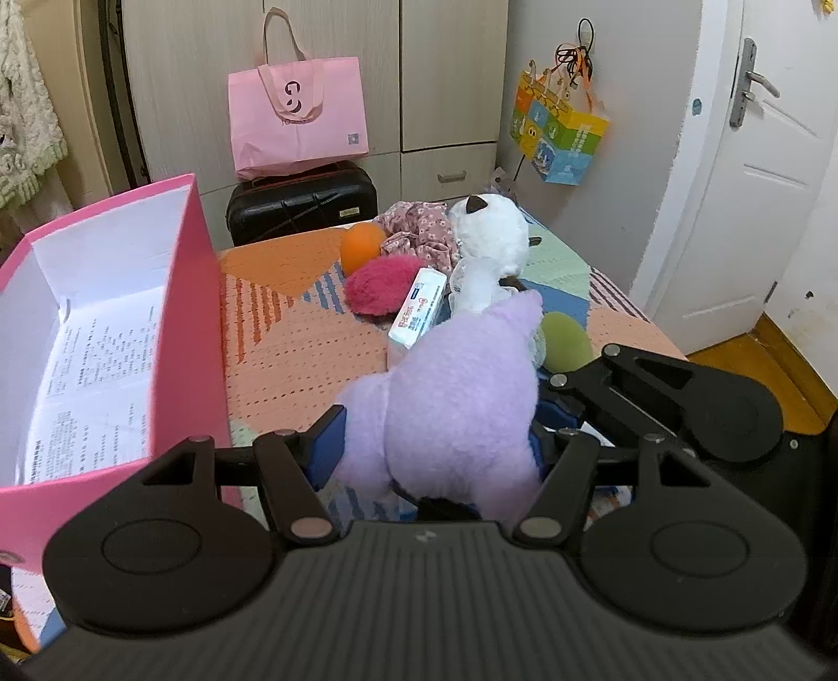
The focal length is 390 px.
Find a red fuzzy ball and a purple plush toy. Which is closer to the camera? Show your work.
Red fuzzy ball: pixel (376, 289), depth ≈ 28.6 cm
Purple plush toy: pixel (440, 424), depth ≈ 11.3 cm
Comparison: 11.3 < 28.6
Answer: purple plush toy
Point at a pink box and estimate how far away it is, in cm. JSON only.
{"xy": [111, 365], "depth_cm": 25.0}
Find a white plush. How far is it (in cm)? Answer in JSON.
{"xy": [496, 232], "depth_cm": 31.2}
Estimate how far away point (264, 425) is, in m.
0.231
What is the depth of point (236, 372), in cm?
26.2
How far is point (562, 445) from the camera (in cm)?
9.8
